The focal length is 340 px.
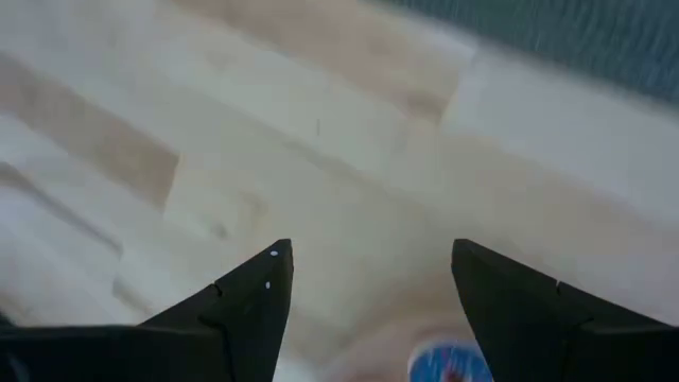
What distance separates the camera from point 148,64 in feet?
0.78

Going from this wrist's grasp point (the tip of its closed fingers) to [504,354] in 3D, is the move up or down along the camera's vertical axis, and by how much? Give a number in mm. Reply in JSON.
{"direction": "down", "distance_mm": 19}

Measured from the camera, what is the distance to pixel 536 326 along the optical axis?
0.07 metres

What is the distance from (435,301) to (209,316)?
0.16 metres

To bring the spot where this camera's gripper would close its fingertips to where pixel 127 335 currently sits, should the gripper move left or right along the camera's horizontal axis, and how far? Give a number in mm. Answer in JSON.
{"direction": "left", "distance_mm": 33}

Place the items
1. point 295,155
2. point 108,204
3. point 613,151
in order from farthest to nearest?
point 108,204, point 295,155, point 613,151

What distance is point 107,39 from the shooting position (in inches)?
9.74

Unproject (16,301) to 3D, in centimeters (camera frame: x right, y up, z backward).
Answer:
(-30.9, -10.4, -32.6)

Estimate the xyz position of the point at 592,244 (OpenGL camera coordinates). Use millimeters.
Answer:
(122, -25, -164)

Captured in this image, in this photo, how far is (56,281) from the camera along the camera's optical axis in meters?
0.30

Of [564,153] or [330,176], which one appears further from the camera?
[330,176]

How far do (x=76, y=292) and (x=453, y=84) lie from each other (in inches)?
13.39

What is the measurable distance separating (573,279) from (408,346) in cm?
9.0

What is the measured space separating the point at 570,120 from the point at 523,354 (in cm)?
13.2

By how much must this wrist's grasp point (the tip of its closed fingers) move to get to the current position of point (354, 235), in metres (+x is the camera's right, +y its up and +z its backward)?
(-0.002, -0.006, -0.094)

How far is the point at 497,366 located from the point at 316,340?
15.7 cm

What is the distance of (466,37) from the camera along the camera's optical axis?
0.17 metres

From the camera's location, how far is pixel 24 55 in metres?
0.28

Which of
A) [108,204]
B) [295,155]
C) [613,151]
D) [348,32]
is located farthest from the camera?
[108,204]

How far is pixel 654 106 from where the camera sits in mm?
150

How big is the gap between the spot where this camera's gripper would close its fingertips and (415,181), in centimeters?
8.7

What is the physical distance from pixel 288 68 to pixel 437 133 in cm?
9.5

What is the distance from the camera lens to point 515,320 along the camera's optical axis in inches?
2.93

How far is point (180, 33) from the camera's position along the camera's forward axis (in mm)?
225

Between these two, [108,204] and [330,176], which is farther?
[108,204]

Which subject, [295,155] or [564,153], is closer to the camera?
[564,153]

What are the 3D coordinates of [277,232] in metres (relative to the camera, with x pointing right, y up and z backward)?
(-0.040, -0.026, -0.220)
